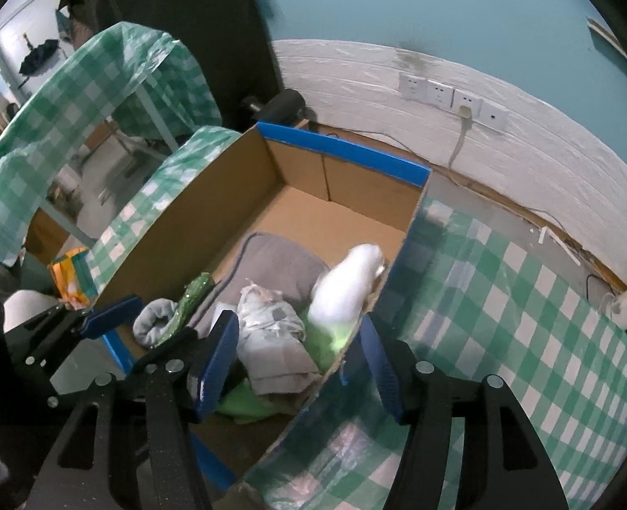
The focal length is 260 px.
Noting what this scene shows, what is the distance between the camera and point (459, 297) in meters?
0.238

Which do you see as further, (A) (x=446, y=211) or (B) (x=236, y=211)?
(B) (x=236, y=211)

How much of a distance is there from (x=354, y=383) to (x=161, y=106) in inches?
25.94

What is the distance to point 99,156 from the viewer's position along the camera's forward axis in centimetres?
151.4

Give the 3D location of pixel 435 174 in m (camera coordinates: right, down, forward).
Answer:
(0.439, -0.286, 0.811)

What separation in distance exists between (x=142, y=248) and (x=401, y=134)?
0.857m

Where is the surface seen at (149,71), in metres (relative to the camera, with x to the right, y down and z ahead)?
(-0.305, -0.351, 0.315)

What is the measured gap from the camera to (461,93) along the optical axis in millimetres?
523

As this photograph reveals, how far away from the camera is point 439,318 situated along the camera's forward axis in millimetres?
234

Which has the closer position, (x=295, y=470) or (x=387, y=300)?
(x=295, y=470)

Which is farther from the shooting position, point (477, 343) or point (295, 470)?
point (477, 343)

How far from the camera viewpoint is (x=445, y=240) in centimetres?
28.4

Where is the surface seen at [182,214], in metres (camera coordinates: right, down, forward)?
(-0.149, -0.046, 0.262)

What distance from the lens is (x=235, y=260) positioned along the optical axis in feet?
0.964

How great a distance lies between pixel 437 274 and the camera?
265 millimetres

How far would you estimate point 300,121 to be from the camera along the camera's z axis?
900mm

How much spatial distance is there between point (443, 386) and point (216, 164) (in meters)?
0.299

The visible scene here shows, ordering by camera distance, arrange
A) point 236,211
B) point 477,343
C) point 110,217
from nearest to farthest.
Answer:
point 477,343 < point 236,211 < point 110,217

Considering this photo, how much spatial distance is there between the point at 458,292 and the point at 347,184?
7.02 inches

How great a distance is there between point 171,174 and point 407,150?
30.37 inches

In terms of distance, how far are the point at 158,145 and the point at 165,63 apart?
465mm

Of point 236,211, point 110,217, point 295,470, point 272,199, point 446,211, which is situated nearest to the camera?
point 295,470

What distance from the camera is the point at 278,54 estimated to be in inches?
29.61
